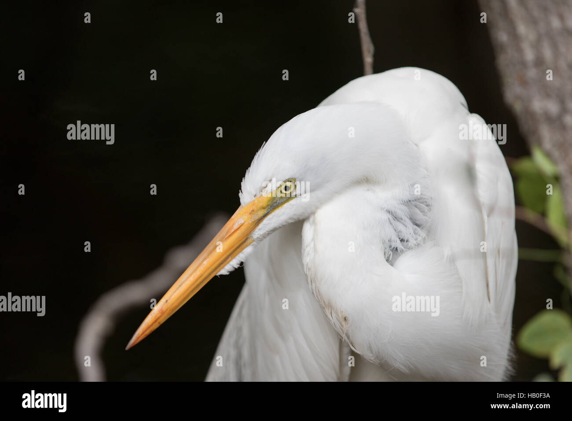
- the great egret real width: 207 millimetres
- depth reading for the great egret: 380 millimetres
